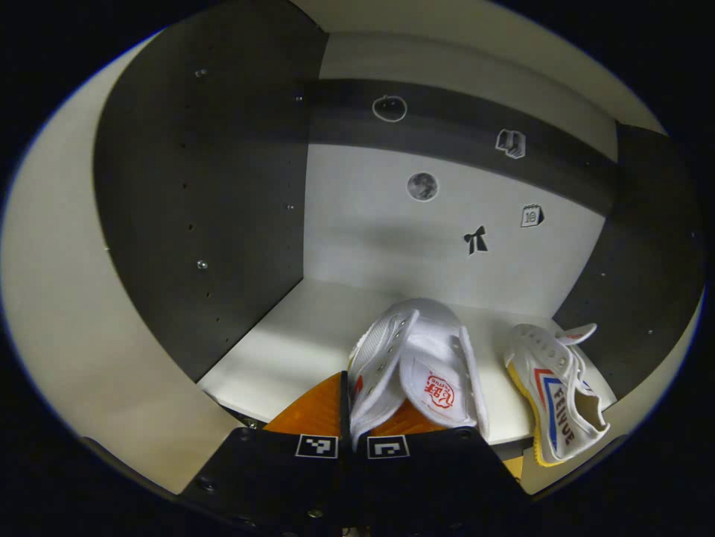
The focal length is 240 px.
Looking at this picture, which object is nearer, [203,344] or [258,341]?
[203,344]

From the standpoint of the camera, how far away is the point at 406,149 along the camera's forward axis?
0.23 metres

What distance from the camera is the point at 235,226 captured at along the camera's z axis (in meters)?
0.18

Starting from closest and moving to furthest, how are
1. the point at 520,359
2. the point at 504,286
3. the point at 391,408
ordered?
the point at 391,408 → the point at 520,359 → the point at 504,286

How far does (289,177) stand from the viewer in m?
0.24

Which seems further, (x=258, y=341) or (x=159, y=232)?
(x=258, y=341)

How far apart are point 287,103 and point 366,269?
268mm

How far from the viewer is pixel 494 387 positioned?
0.17 m

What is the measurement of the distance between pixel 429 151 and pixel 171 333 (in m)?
0.31

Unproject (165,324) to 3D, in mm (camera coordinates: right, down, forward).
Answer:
(-121, 39, 109)

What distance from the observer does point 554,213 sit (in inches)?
9.07

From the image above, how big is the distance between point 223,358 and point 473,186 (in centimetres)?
33.4

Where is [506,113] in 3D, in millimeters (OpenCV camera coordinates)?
(169, -202, 175)

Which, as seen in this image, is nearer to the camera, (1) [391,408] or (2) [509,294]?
(1) [391,408]

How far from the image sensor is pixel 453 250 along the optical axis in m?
0.30

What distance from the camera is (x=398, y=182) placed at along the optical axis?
10.31 inches

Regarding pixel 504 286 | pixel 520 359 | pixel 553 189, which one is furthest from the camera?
pixel 504 286

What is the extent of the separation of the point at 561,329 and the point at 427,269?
28.3 centimetres

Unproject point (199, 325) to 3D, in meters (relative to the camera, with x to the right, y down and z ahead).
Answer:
(-0.118, 0.048, 0.146)

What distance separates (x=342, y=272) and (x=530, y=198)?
29.3cm

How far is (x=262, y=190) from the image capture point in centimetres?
20.1

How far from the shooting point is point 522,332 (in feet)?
0.66

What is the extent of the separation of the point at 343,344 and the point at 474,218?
0.747 ft
